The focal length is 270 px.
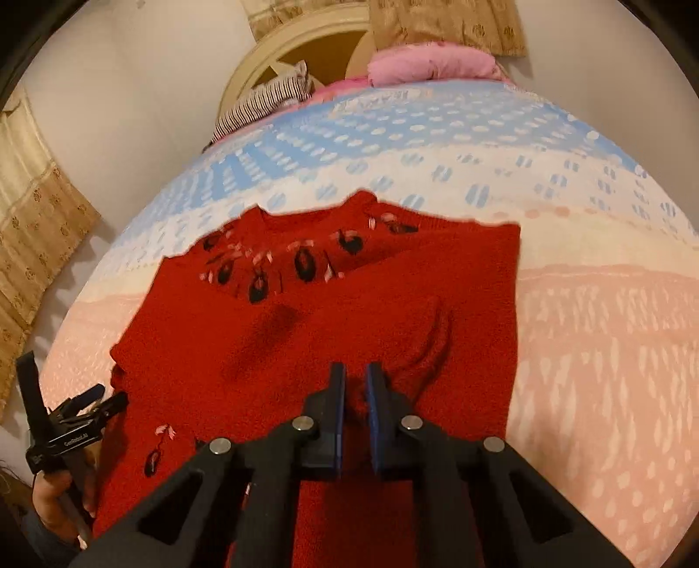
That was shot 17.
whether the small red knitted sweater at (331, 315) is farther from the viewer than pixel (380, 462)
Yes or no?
yes

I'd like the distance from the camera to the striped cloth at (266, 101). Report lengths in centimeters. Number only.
105.8

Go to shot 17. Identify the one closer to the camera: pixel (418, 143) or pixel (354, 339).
pixel (354, 339)

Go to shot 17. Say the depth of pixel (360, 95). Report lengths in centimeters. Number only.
74.6

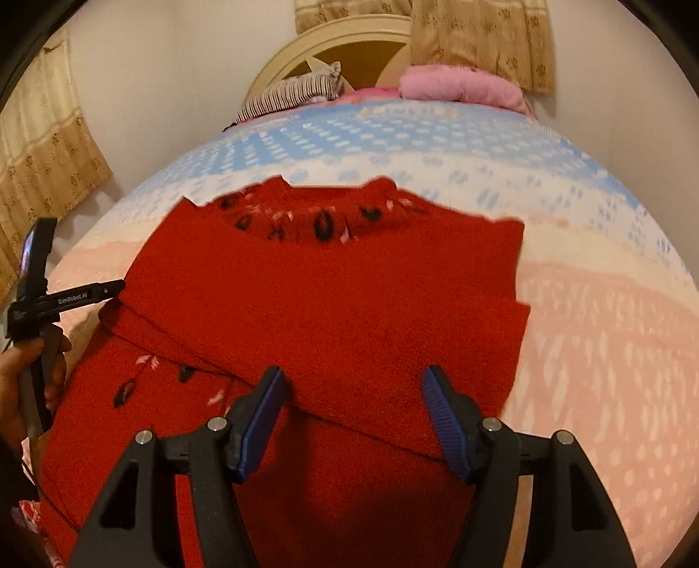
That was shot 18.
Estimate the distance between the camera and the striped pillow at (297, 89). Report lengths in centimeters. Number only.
108.2

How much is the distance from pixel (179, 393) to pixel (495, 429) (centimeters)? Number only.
16.4

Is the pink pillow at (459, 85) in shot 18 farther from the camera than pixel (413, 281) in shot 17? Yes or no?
yes

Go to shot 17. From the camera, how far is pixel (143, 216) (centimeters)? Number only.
69.5

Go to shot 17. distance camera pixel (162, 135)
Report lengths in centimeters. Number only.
143.6

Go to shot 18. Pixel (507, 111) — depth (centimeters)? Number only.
69.7

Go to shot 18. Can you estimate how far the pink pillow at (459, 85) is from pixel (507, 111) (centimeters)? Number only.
21.1

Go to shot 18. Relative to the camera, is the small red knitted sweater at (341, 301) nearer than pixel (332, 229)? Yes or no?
yes

